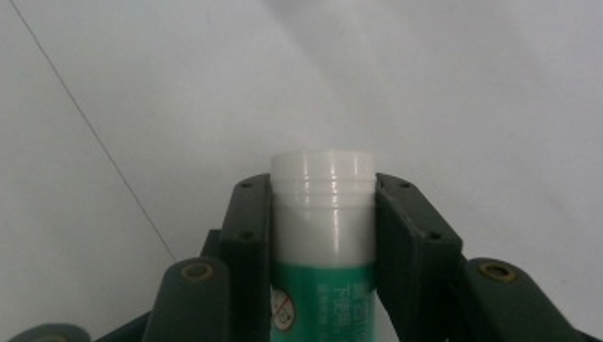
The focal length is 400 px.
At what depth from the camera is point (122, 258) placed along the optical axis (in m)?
0.123

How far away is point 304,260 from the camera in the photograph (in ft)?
0.268

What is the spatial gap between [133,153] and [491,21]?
12.7 centimetres

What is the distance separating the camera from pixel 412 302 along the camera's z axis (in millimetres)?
73

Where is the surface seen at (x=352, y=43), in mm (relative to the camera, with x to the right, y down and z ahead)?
(17, -43, 136)

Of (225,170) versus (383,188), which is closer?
(383,188)

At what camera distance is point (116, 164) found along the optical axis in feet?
0.418

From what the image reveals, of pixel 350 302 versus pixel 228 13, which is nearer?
pixel 350 302

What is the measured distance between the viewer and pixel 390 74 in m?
0.134

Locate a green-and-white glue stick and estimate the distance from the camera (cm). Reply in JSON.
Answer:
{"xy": [322, 269], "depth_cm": 8.1}

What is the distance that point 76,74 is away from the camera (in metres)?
0.132

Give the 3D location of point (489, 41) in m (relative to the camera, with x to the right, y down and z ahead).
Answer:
(0.063, -0.043, 0.137)

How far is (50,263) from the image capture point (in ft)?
0.400

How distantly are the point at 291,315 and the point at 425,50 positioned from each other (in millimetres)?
99

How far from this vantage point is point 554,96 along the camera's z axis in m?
0.134

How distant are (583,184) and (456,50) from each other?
0.059 meters

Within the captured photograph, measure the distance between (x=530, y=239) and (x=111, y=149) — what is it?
13.7 centimetres
